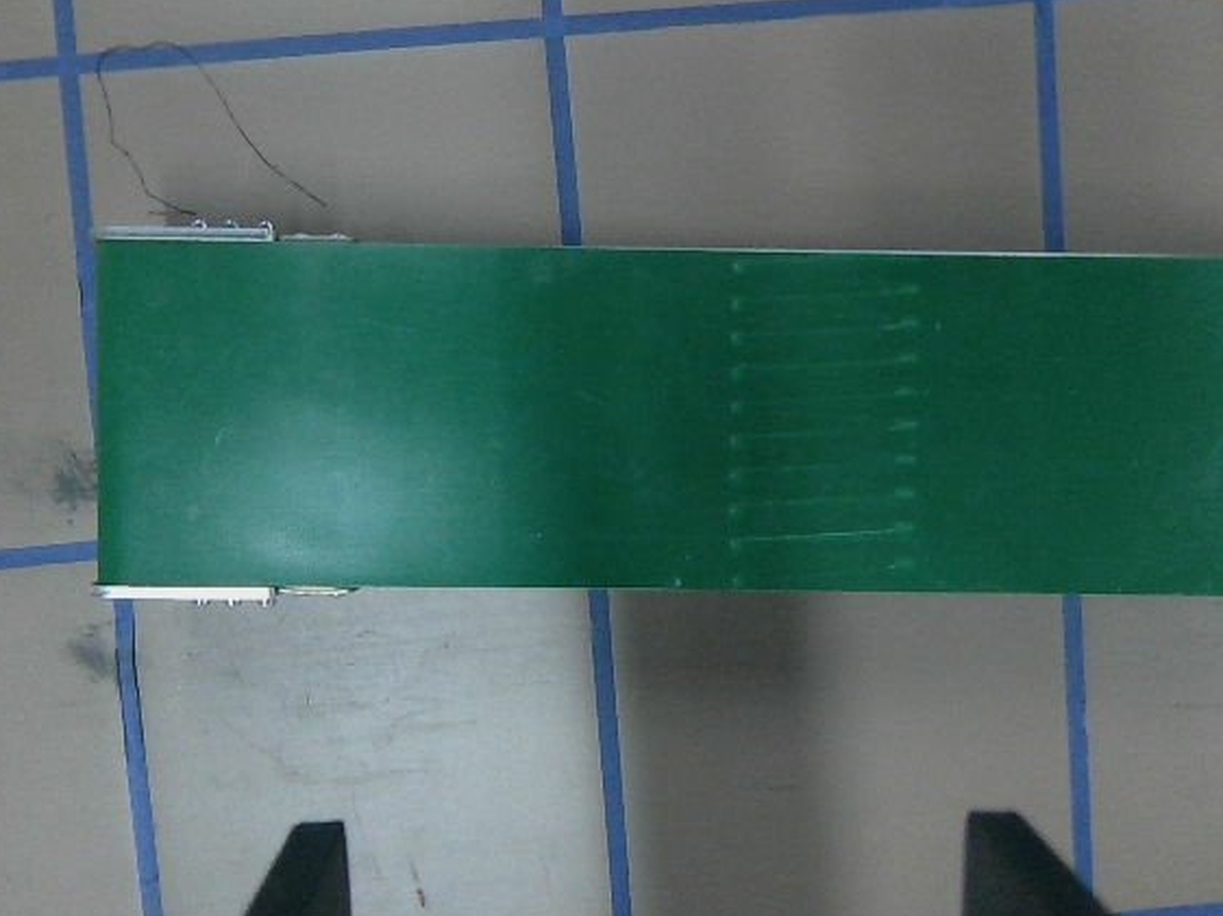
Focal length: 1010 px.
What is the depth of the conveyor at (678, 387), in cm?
44.7
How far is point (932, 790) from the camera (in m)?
0.523
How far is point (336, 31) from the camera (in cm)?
50.3
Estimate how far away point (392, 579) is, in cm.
44.2
